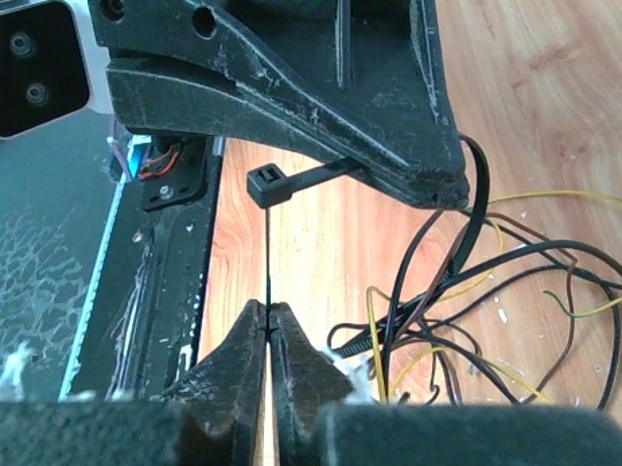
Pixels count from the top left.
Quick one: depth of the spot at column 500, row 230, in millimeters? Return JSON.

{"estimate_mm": 343}

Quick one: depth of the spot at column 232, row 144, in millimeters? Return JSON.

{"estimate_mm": 506}

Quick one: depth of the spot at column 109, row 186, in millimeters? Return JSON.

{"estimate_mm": 557}

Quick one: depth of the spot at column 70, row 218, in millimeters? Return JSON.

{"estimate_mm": 556}

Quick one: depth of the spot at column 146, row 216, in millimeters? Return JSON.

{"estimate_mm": 502}

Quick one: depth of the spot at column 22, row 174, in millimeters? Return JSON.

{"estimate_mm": 660}

